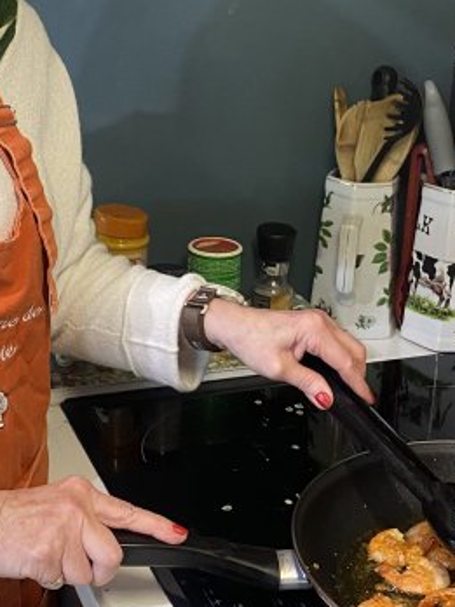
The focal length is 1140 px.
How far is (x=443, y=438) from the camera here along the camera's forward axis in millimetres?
1314

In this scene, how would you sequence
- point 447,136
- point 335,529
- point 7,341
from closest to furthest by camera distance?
point 7,341 < point 335,529 < point 447,136

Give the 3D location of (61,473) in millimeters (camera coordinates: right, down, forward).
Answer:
(-172, 175, 1187)

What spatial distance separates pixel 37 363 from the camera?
1.04m

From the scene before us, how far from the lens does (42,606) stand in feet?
3.88

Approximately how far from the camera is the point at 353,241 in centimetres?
150

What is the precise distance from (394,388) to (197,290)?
0.37 meters

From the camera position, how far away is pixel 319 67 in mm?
1540

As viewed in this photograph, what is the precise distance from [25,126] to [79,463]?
0.37m

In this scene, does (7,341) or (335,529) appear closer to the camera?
(7,341)

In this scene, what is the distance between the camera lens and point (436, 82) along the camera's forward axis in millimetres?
1602

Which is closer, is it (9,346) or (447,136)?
(9,346)

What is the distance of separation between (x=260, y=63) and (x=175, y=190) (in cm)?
21

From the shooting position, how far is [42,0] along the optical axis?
1.37 m

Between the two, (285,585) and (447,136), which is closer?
(285,585)

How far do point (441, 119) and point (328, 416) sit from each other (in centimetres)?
44

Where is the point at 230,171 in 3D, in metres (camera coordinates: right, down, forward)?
(0.00, -0.18, 1.55)

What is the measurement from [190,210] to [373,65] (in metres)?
0.32

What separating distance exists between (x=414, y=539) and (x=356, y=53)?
71 centimetres

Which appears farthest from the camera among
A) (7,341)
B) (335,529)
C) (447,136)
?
(447,136)

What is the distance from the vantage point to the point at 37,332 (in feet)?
3.37

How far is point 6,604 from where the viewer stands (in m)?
1.09

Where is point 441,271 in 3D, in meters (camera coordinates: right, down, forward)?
(0.27, -0.04, 1.47)
